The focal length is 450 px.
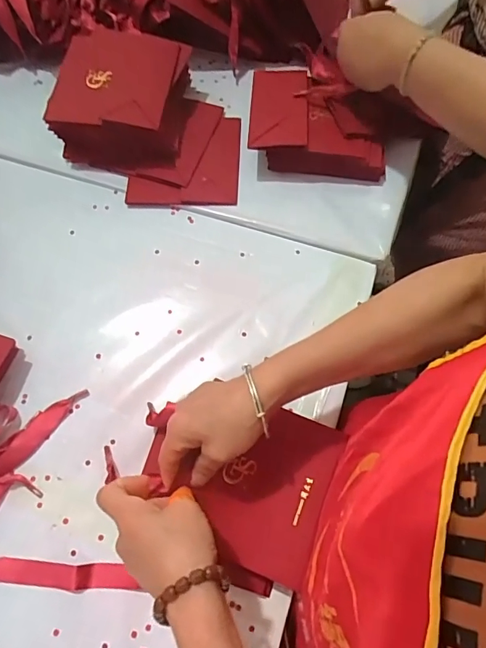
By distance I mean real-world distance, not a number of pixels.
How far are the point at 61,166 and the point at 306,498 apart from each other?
1.642 ft

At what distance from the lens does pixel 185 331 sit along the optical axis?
1.649 ft

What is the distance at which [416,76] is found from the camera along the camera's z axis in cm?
42.5

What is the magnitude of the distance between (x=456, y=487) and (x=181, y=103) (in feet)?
1.87

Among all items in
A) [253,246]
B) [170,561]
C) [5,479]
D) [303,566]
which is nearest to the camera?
[170,561]

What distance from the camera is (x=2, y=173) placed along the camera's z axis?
1.941 ft

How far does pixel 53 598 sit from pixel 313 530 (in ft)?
0.80

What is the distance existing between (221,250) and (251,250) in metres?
0.04

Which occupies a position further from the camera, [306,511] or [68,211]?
[68,211]

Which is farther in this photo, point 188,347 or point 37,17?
point 37,17

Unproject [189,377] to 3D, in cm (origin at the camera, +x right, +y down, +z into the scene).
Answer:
(-5.7, 5.7, 48.4)

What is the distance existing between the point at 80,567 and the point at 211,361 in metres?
0.23

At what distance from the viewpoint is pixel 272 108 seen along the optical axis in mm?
554

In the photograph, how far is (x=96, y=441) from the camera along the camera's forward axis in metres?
0.46

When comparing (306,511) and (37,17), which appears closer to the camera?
(306,511)

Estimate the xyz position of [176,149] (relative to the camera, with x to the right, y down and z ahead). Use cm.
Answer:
(-8.3, -21.5, 55.5)

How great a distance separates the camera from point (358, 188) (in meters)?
0.57

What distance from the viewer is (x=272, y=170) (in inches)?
22.51

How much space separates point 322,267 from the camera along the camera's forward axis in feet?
1.75

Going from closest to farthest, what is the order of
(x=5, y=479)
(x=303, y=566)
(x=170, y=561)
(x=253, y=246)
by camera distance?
(x=170, y=561) < (x=303, y=566) < (x=5, y=479) < (x=253, y=246)

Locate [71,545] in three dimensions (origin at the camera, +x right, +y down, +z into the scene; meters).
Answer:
(-0.161, 0.208, 0.423)

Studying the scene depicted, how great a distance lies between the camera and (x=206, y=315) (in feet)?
1.67

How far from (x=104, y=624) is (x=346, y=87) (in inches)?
24.19
